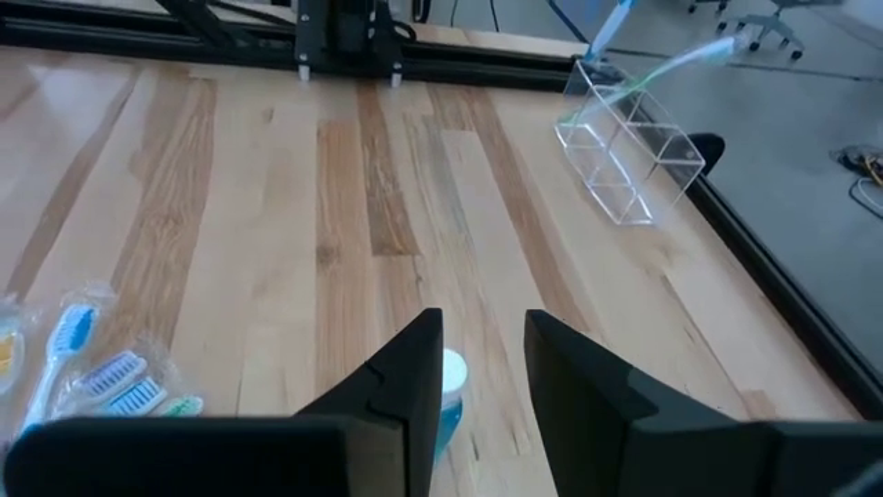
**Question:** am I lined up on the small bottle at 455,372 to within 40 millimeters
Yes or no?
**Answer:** no

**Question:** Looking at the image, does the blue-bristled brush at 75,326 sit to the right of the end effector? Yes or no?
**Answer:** no

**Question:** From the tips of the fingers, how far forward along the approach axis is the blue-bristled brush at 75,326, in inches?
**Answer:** 4.6 inches

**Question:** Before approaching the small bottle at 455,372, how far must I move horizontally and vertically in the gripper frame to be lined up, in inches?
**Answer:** 0.2 inches to the left, 2.7 inches down

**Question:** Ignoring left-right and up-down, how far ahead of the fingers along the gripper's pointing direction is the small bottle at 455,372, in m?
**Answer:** 0.076 meters

